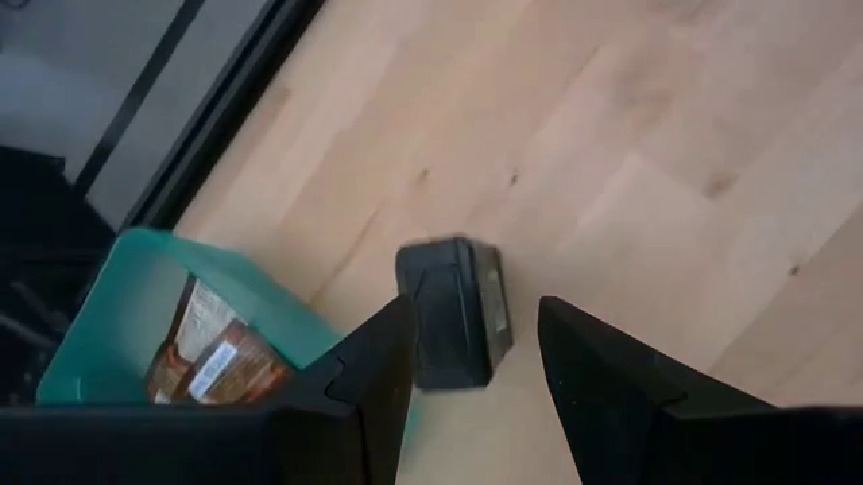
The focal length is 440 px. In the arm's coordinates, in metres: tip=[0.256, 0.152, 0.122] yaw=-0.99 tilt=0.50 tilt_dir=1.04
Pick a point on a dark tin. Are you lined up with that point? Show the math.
Dark tin: pixel (456, 313)
Where the gripper would land: (505, 308)
Offset right in the image ~ -0.014 m
Offset up in the image ~ -0.001 m
Image right, in the arm's axes = (cos(yaw), sin(yaw)) = (cos(-0.99), sin(-0.99)) = (0.549, -0.836)
Image up, in the arm's axes = (-sin(yaw), cos(yaw)) = (0.836, 0.549)
Move = offset right * image right + offset up * image up = -0.014 * (0.549, -0.836) + (-0.001) * (0.836, 0.549) = (-0.009, 0.011) m
New position = tip + move = (0.256, 0.152) + (-0.009, 0.011) = (0.247, 0.163) m
Length of the move = sqrt((-0.009)**2 + 0.011**2) = 0.014 m
Lined up (within 0.02 m)? 0.014 < 0.02, so yes
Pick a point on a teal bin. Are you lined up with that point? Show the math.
Teal bin: pixel (109, 310)
Where the gripper would land: (505, 308)
Offset right in the image ~ -0.214 m
Offset up in the image ~ -0.003 m
Image right, in the arm's axes = (cos(yaw), sin(yaw)) = (cos(-0.99), sin(-0.99)) = (0.549, -0.836)
Image up, in the arm's axes = (-sin(yaw), cos(yaw)) = (0.836, 0.549)
Move = offset right * image right + offset up * image up = -0.214 * (0.549, -0.836) + (-0.003) * (0.836, 0.549) = (-0.120, 0.177) m
New position = tip + move = (0.256, 0.152) + (-0.120, 0.177) = (0.136, 0.329) m
Length of the move = sqrt((-0.120)**2 + 0.177**2) = 0.214 m
Lined up (within 0.02 m)? 0.214 >= 0.02, so no
